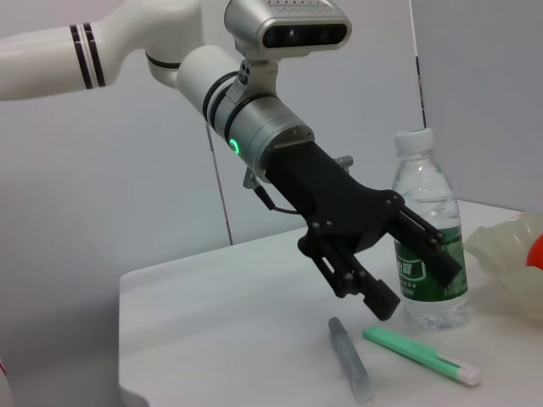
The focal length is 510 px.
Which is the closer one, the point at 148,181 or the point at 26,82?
the point at 26,82

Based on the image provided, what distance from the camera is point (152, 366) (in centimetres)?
50.0

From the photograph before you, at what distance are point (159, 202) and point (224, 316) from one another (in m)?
0.335

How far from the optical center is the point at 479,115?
826 millimetres

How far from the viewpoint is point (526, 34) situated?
695mm

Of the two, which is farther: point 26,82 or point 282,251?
point 282,251

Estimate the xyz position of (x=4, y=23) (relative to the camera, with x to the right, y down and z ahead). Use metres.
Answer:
(-0.404, -0.270, 0.768)

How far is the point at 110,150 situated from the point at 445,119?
57.6 centimetres

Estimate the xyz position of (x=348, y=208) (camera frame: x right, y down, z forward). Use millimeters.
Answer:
(51, 2, 365)

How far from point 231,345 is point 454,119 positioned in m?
0.590

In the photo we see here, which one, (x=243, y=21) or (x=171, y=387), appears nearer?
(x=243, y=21)

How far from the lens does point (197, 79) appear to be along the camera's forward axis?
1.474 feet

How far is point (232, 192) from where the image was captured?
90.2 cm

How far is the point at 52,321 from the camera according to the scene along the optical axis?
84.7 cm

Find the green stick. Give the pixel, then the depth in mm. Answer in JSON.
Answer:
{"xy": [420, 357], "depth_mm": 412}

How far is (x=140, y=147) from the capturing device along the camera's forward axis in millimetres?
847

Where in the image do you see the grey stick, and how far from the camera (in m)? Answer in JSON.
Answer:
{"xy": [349, 360], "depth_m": 0.425}

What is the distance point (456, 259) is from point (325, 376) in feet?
0.513

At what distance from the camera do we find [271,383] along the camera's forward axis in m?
0.429
